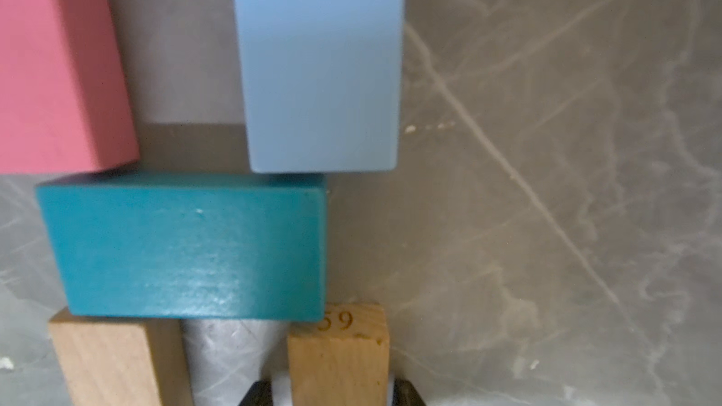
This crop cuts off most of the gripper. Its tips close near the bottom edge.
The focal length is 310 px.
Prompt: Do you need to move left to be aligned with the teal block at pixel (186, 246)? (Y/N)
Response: Y

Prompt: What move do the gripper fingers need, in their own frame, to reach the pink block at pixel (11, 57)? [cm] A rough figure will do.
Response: 6 centimeters to the left, 9 centimeters up, 0 centimeters back

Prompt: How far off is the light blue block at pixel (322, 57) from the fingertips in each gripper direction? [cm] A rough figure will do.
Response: 0 centimeters to the left, 9 centimeters up, 0 centimeters back

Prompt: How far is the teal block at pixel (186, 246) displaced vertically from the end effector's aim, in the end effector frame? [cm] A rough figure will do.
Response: 5 centimeters up

